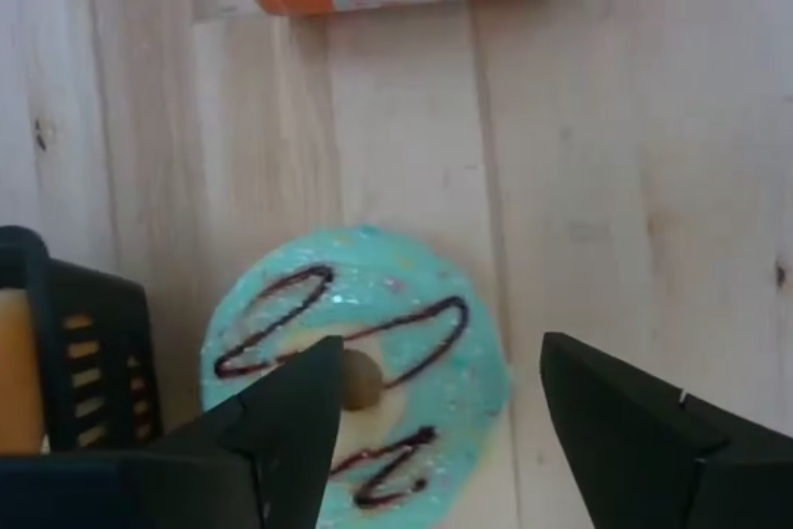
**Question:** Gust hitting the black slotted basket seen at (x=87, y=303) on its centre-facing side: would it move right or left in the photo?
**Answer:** left

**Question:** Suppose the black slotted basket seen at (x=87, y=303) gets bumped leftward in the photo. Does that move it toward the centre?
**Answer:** no

